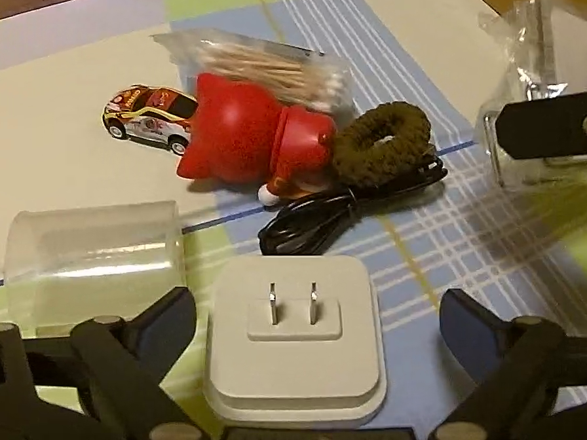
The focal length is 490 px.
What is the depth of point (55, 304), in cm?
16.8
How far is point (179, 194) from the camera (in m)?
0.228
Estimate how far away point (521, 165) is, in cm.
15.2
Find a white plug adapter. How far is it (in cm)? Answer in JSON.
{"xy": [295, 342], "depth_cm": 15.5}
